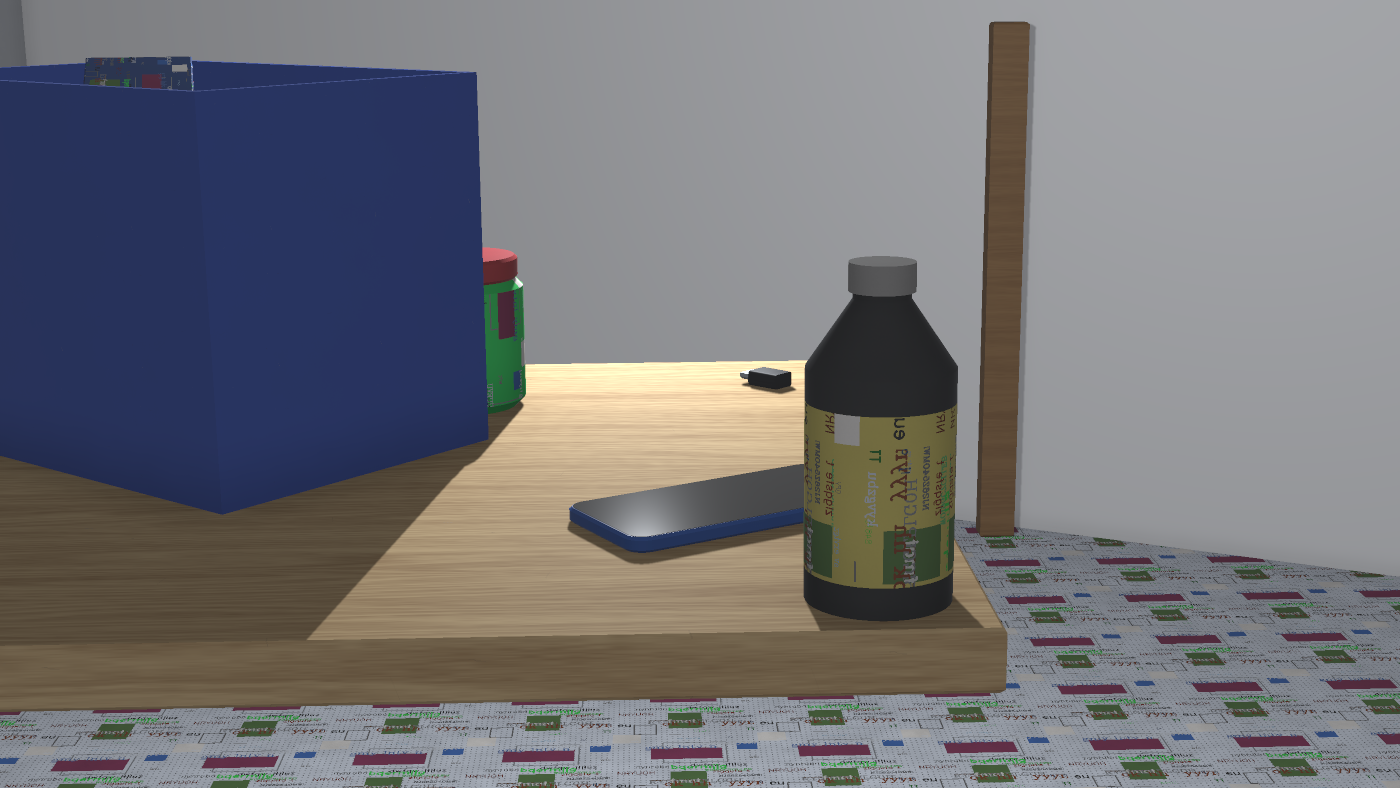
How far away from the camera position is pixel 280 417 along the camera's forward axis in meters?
1.02

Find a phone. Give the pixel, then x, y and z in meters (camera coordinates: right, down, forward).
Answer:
[696, 510], at (-0.002, 0.060, 0.968)

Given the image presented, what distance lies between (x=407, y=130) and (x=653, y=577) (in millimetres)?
325

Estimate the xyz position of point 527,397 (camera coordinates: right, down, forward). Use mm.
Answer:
(-115, 2, 1259)

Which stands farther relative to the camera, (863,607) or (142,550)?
(142,550)

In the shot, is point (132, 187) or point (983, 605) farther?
point (132, 187)

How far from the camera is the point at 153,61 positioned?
3.859 ft

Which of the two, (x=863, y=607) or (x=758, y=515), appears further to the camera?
(x=758, y=515)

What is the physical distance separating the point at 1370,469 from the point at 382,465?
2.93 m

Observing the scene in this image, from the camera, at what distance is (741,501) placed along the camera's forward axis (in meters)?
0.98

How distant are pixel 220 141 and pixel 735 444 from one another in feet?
1.16

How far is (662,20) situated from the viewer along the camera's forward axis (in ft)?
13.47

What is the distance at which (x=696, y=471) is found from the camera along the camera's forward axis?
42.26 inches

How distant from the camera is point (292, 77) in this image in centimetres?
119.2

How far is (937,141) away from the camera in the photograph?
3.88 m

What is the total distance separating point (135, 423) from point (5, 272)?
0.440 feet

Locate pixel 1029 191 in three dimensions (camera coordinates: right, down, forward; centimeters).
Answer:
(66.3, -40.7, 381.2)

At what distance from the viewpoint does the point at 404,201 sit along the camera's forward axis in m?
1.07
